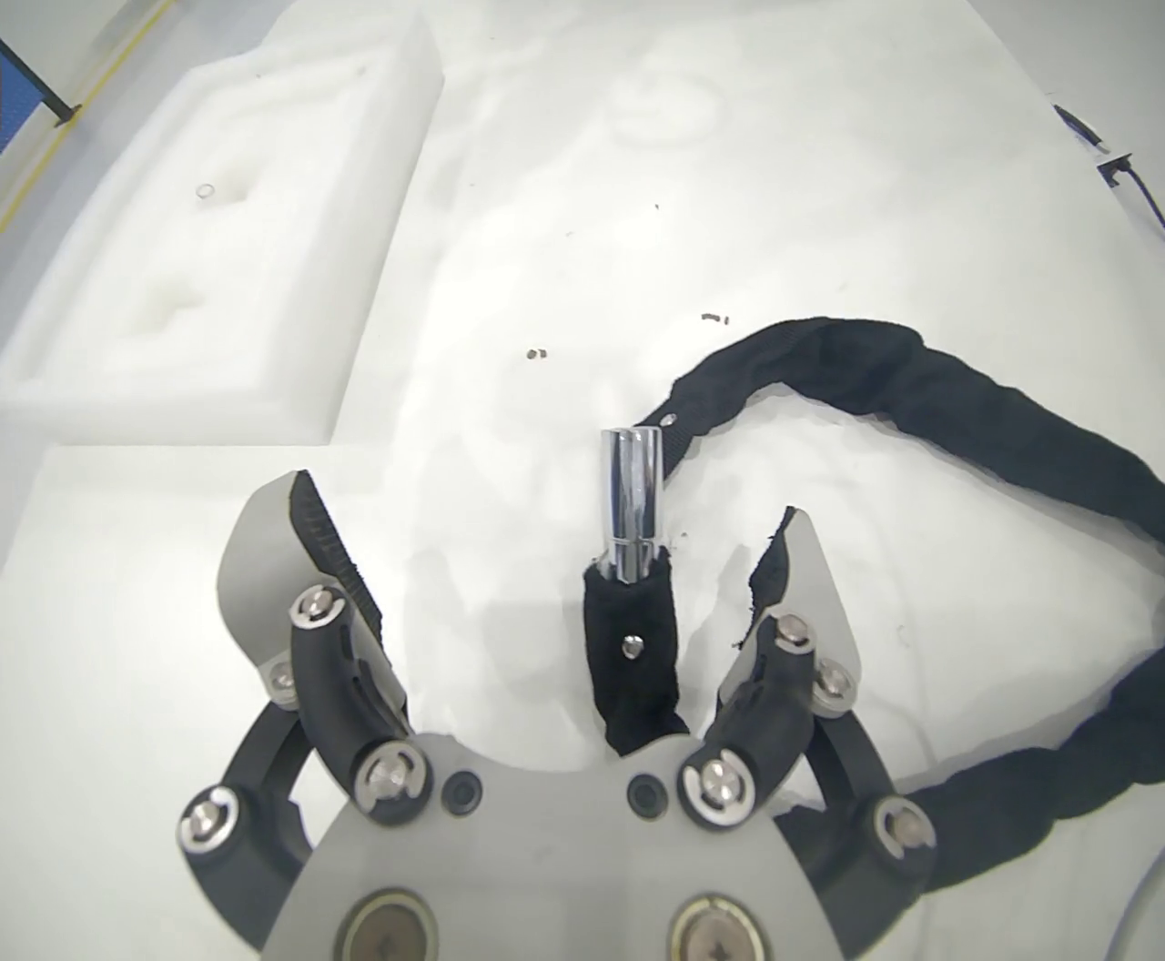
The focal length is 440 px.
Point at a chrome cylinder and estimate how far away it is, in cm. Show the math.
Pixel: (633, 451)
Edges: (631, 582), (633, 428)
Apparent size = √((633 − 631)² + (582 − 428)²) = 154 px
Real size ≈ 4.8 cm
Depth = focal length × real size ÷ apparent size = 440 × 4.8 ÷ 154 = 13.7 cm
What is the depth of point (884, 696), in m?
0.135
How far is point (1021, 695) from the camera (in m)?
0.127
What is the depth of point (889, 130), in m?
0.214
